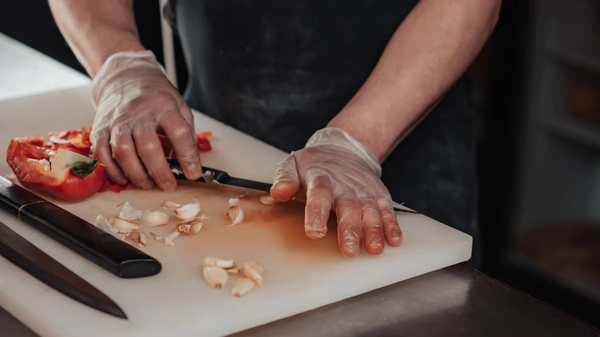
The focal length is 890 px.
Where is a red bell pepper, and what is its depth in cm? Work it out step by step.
Pixel: (54, 168)
Edge pixels: (7, 152), (101, 185)
Span in pixels = √((101 − 7)² + (185 − 152)²) = 100 px
Physical span ≈ 10.4 cm
Depth = focal length × physical span ÷ span in pixels = 890 × 10.4 ÷ 100 = 92.6 cm
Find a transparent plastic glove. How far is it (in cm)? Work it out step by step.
Pixel: (139, 122)
Edge pixels: (117, 53), (165, 190)
Span in pixels = √((165 − 117)² + (190 − 53)²) = 145 px
Physical span ≈ 16.4 cm
Depth = focal length × physical span ÷ span in pixels = 890 × 16.4 ÷ 145 = 100.7 cm
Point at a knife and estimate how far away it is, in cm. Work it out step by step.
Pixel: (235, 180)
Edge pixels: (170, 168), (419, 212)
Span in pixels = √((419 − 170)² + (212 − 168)²) = 253 px
Physical span ≈ 28.0 cm
Depth = focal length × physical span ÷ span in pixels = 890 × 28.0 ÷ 253 = 98.5 cm
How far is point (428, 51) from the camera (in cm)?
104.4
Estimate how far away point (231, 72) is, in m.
1.208
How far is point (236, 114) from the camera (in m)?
1.224
